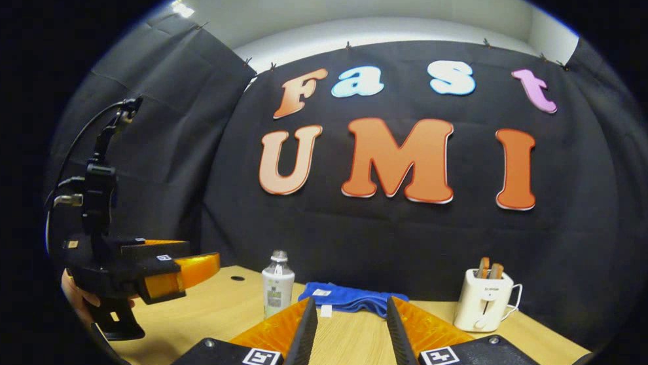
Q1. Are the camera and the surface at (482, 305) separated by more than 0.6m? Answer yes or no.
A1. No

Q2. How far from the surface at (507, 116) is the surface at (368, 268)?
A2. 0.769m

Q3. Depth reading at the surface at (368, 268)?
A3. 0.595m

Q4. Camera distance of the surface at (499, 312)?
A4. 0.230m

